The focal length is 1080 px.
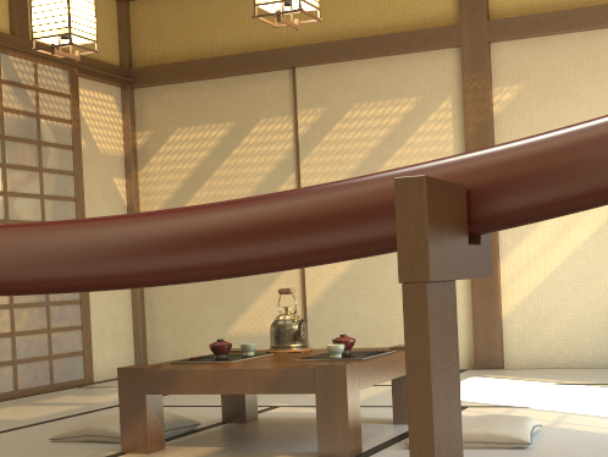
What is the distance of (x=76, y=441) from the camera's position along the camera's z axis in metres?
4.78

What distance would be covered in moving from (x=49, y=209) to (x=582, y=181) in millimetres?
7003

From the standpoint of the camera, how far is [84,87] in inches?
319

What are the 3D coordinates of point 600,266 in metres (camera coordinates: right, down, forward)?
(1.96, 0.25, 7.11)

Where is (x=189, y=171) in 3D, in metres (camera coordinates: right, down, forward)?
(-0.88, -0.43, 8.40)

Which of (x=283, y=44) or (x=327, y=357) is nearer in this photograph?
(x=327, y=357)

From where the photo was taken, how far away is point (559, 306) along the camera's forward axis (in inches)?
284

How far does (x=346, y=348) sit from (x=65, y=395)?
2996 millimetres

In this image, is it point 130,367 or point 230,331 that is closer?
point 130,367

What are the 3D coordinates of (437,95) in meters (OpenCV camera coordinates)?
(0.93, -0.92, 7.59)

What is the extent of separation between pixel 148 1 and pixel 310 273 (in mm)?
2491

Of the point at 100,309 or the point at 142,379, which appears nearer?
the point at 142,379

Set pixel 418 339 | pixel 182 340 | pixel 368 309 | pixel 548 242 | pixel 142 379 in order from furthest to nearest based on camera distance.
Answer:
pixel 182 340 → pixel 368 309 → pixel 548 242 → pixel 142 379 → pixel 418 339

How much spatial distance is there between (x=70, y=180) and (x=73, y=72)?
77cm

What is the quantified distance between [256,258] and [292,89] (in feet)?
24.1

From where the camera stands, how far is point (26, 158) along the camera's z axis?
725 cm

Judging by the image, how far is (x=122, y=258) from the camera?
33.0 inches

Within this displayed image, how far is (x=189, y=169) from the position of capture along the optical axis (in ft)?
27.6

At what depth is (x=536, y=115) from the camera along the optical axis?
24.0 feet

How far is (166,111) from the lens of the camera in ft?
27.9

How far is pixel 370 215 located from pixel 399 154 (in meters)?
6.98

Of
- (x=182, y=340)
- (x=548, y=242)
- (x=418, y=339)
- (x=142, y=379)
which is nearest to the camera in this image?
(x=418, y=339)

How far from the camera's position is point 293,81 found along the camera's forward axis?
26.4ft
